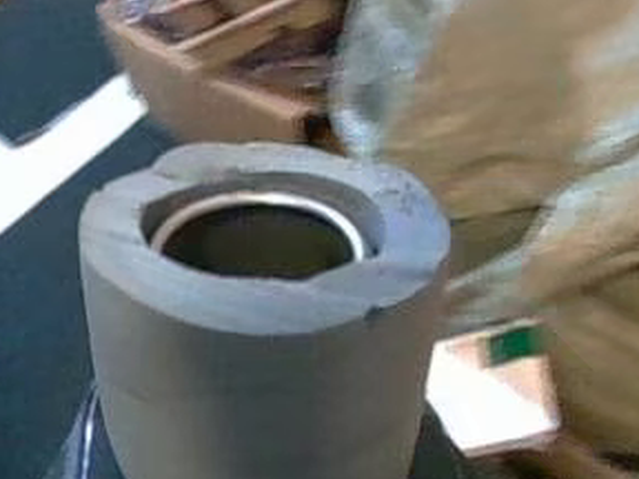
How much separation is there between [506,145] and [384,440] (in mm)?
693

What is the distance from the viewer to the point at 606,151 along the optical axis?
2.358 feet

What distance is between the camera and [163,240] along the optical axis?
6.8 centimetres

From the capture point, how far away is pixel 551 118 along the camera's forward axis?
0.748 meters

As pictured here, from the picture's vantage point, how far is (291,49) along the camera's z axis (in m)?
1.098

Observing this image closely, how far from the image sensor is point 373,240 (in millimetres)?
69

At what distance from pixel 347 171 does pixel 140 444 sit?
2.9 centimetres

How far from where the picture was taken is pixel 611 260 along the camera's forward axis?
2.274 feet

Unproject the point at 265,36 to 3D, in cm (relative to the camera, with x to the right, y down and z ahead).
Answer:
(-6.6, -24.0, 106.9)

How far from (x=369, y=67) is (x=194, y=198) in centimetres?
77.3

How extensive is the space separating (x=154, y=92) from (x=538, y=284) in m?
0.786

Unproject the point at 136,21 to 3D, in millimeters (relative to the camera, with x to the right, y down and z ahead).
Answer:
(-255, -306, 1231)

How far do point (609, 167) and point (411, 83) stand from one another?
0.157 m

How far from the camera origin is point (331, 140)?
42.44 inches

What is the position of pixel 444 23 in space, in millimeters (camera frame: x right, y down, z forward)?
(93, -166, 716)

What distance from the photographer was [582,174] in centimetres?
71.8

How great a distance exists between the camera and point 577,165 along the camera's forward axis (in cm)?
73.2

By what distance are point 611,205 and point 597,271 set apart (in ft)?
0.164
